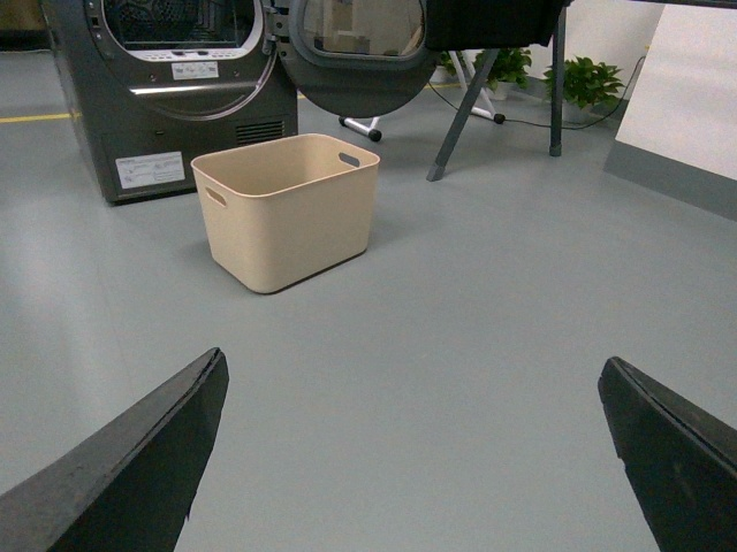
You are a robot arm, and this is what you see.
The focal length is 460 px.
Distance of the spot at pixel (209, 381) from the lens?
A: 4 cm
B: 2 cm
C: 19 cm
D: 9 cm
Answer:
D
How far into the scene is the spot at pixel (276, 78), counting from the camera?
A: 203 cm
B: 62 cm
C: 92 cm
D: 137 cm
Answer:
D
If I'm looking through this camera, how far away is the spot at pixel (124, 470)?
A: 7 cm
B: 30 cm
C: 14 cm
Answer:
A
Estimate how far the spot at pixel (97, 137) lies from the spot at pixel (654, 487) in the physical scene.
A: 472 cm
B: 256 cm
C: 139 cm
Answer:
C
